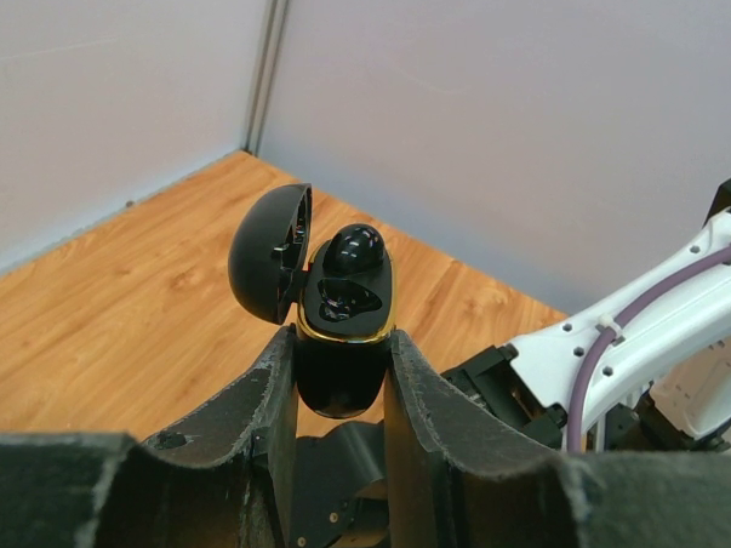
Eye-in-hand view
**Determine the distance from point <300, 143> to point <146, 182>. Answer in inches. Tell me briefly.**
I get 12 inches.

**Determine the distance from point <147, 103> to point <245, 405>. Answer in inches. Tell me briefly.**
I get 29 inches.

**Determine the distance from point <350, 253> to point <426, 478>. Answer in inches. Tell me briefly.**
I get 2 inches.

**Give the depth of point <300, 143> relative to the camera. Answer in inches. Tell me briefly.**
39 inches or so.

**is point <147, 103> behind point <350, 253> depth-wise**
yes

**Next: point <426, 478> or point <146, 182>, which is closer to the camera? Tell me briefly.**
Point <426, 478>, it seems.

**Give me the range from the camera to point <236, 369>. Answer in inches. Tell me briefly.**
That's 24 inches.

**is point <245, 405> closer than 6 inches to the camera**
yes

